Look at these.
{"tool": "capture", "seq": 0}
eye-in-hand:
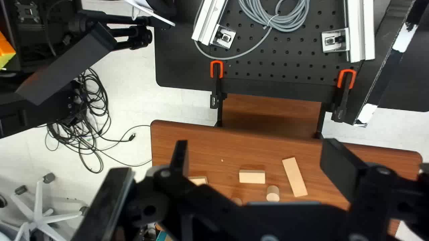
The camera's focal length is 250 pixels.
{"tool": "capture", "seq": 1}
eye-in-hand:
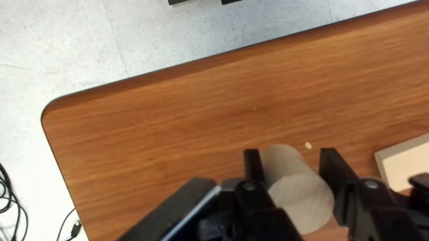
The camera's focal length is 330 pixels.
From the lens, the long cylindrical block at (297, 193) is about 11.9 centimetres away.
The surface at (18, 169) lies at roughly 116.2 centimetres from the camera.
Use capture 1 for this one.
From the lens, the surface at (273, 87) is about 23.8 centimetres away.
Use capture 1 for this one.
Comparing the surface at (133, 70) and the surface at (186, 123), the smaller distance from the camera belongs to the surface at (186, 123).
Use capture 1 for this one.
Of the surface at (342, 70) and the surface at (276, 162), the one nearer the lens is the surface at (276, 162).
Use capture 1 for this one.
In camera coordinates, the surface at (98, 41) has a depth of 103.6 centimetres.
